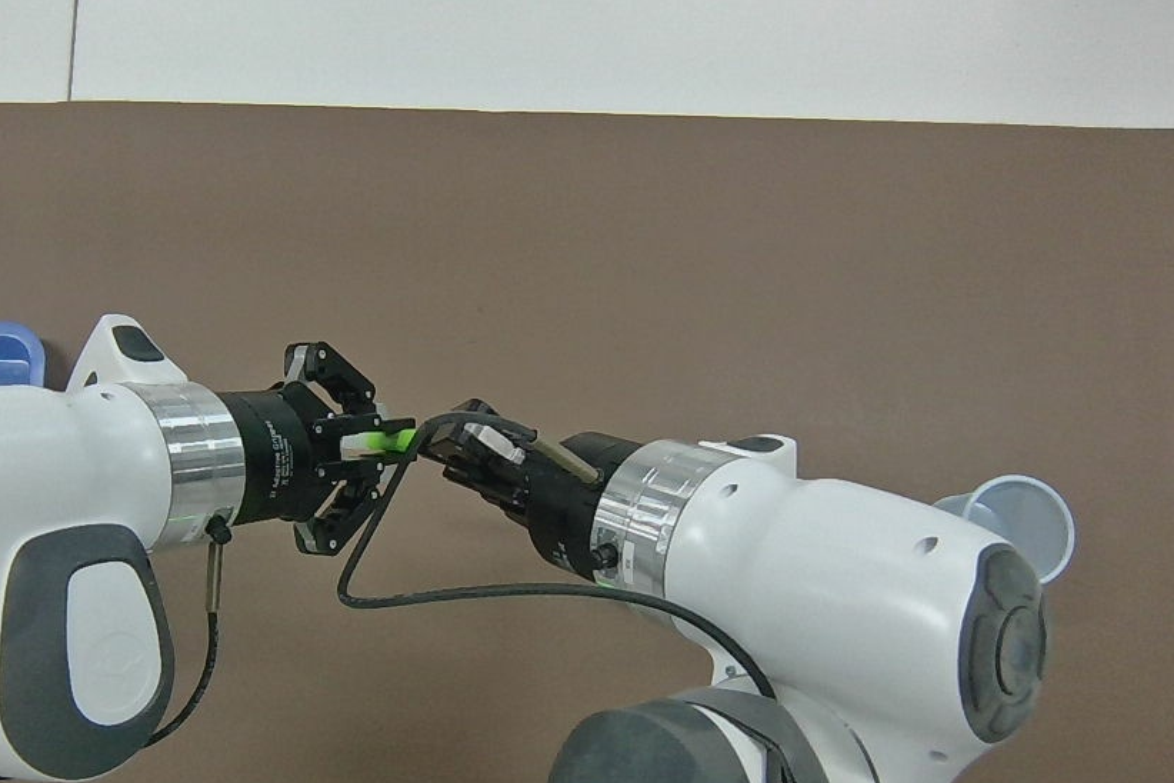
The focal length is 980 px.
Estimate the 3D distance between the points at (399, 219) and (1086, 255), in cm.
64.9
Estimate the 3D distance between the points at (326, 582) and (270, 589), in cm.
5.0
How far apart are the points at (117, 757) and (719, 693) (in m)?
0.265
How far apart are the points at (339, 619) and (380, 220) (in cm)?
37.5
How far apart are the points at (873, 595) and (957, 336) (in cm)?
64.7
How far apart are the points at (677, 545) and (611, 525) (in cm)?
3.8
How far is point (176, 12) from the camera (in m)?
0.943
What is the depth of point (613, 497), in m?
0.455
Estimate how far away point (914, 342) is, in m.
0.901
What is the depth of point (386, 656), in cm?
85.8
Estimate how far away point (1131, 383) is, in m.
0.898
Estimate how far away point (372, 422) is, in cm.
63.1
